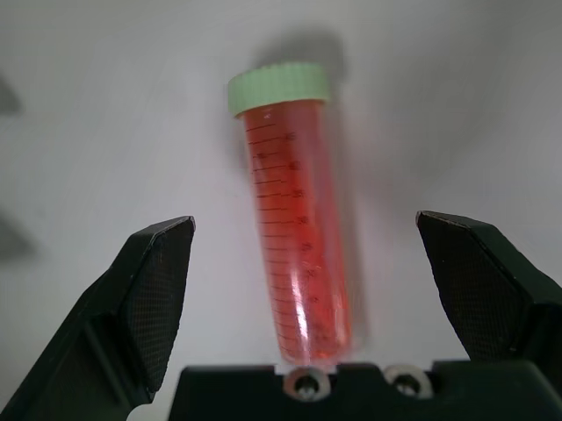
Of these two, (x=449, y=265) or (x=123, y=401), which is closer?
(x=123, y=401)

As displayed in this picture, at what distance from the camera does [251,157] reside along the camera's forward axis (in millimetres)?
120

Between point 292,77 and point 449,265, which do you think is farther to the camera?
point 292,77

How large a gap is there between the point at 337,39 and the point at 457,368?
0.111 m

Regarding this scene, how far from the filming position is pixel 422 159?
0.411 feet

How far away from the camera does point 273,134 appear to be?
0.113 metres

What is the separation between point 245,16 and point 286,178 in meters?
0.064

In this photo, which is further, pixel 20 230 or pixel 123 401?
pixel 20 230

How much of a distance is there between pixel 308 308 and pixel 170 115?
0.299 feet

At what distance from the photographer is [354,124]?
5.06 inches

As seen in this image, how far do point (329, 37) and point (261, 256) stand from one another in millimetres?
85

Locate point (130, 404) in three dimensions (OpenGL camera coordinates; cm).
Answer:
(-2.9, -3.8, -6.7)

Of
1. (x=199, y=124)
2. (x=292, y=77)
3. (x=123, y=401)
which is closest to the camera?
(x=123, y=401)

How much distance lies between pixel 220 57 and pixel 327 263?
86 millimetres

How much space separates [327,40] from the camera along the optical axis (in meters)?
0.125

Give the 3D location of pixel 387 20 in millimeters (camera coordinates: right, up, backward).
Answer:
(38, 66, -120)

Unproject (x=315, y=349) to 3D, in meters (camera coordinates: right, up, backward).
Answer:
(0.014, -0.050, -0.124)

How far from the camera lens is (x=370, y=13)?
0.120 meters

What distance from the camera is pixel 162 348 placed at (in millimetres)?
76

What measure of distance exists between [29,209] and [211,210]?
0.087 m

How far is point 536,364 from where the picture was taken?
6.3 centimetres

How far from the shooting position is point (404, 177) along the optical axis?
12.8cm

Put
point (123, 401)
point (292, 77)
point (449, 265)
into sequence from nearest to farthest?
1. point (123, 401)
2. point (449, 265)
3. point (292, 77)
